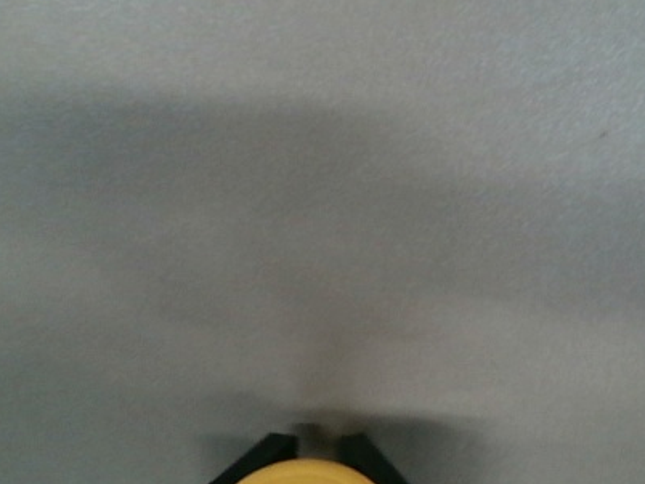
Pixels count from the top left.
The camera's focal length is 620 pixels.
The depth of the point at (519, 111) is 0.139 metres.
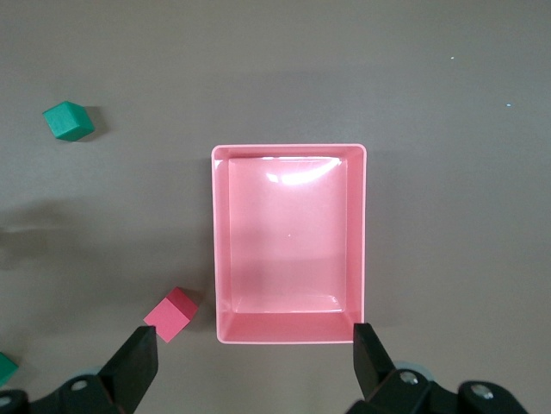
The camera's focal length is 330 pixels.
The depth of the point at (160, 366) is 0.655 metres.
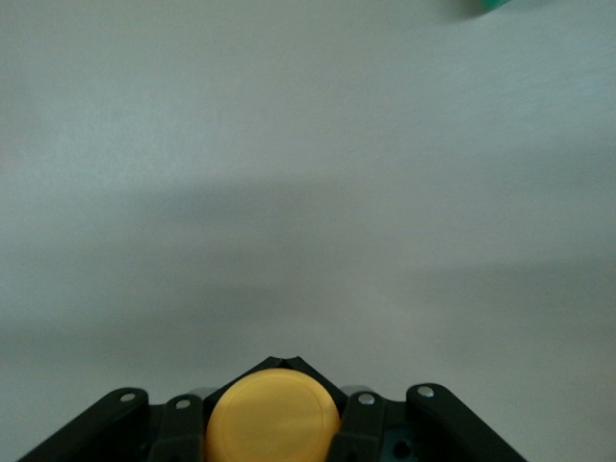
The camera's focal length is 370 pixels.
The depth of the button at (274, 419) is 0.105 metres.
